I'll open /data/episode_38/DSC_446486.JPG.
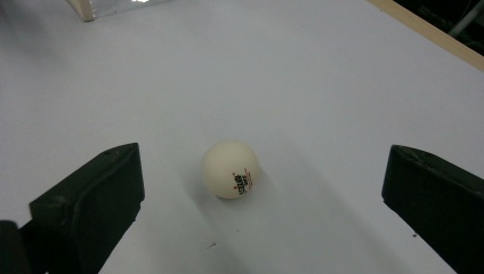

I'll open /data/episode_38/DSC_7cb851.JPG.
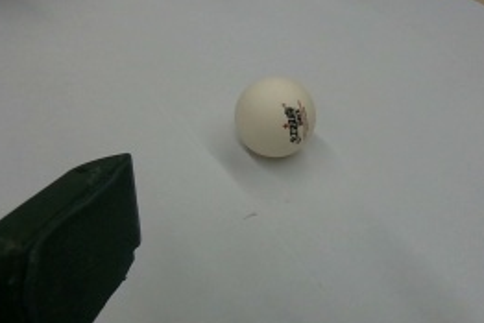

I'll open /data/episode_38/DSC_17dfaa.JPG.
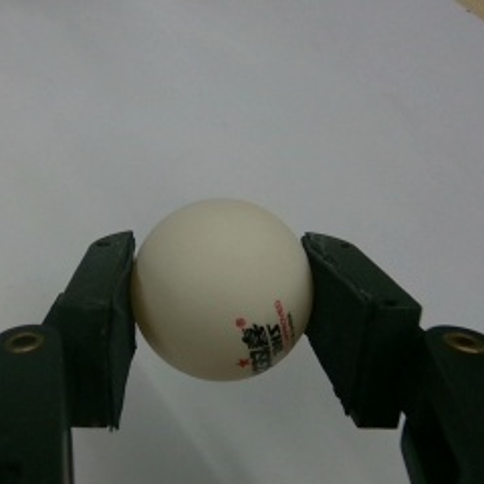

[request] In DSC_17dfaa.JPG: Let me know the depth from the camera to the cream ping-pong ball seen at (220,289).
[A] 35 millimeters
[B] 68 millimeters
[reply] B
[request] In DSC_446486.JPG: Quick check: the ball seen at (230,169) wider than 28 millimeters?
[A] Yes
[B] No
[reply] A
